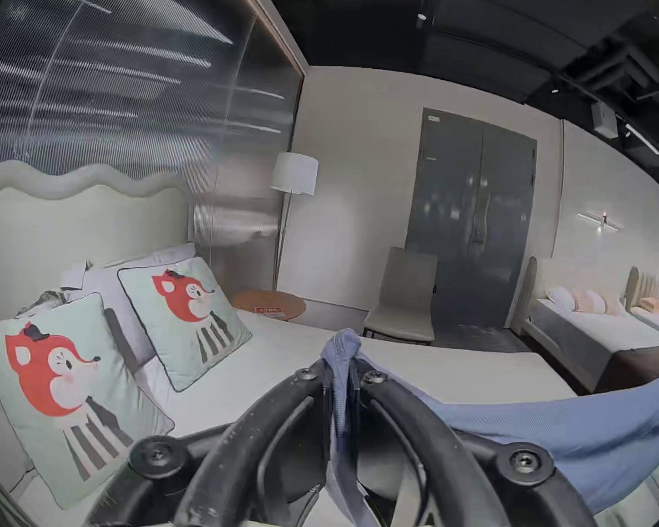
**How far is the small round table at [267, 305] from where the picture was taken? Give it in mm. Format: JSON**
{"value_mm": 1574}

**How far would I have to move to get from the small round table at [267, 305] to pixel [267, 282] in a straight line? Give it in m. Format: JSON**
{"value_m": 0.949}

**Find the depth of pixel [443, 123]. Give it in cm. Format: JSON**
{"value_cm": 215.9}

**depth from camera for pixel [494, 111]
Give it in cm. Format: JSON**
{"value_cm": 199.6}

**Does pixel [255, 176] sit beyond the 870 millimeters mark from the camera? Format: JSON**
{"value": true}

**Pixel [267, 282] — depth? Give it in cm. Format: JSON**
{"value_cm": 248.9}

